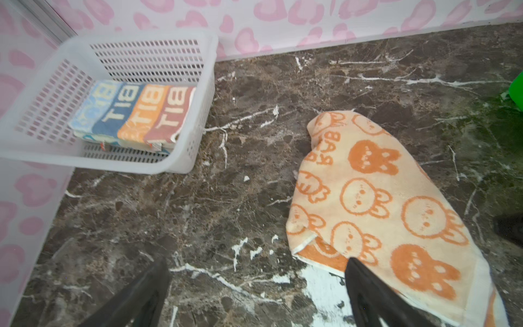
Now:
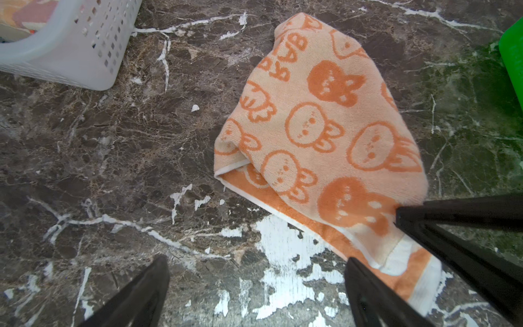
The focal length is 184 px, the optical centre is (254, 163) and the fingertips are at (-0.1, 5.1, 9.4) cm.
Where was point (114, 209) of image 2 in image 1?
[193, 259]
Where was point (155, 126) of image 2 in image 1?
[219, 194]
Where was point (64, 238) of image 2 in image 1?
[161, 282]
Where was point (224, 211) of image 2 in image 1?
[273, 260]
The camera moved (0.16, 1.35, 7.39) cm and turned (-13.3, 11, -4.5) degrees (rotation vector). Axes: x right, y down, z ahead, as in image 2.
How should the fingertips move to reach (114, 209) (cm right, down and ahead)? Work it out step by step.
Same point in image 1: (193, 259)
Lens distortion: small
Without the rotation = (193, 259) rotated by (13.3, -11, 4.5) degrees = (152, 209)
Shift in x = 152 − 114 = 38 px
Pixels from centre = 152 − 254 = -102 px
Depth = (focal length × move right − pixels from centre × move ahead) ÷ shift = (184 × 0.16 − (-102) × 7.39) ÷ 38 = (29.44 − (-753.78)) ÷ 38 = 783.22 ÷ 38 = 20.6 cm
Right of the camera ≈ -15.7 cm
Down from the camera ≈ 4.9 cm
Offset = (right, down, depth) − fingertips = (-15.7, 4.9, 20.6) − (-0.1, 5.1, 9.4) = (-15.6, -0.2, 11.2) cm
Between the fingers? no
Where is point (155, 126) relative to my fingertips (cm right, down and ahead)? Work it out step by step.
Same point in image 1: (219, 194)
Lens distortion: small
Without the rotation = (219, 194) rotated by (13.3, -11, 4.5) degrees = (180, 147)
Shift in x = 180 − 155 = 25 px
Pixels from centre = 180 − 254 = -74 px
Depth = (focal length × move right − pixels from centre × move ahead) ÷ shift = (184 × 0.16 − (-74) × 7.39) ÷ 25 = (29.44 − (-546.86)) ÷ 25 = 576.3 ÷ 25 = 23.1 cm
Right of the camera ≈ -12.4 cm
Down from the camera ≈ -4.3 cm
Offset = (right, down, depth) − fingertips = (-12.4, -4.3, 23.1) − (-0.1, 5.1, 9.4) = (-12.3, -9.4, 13.7) cm
Between the fingers? no
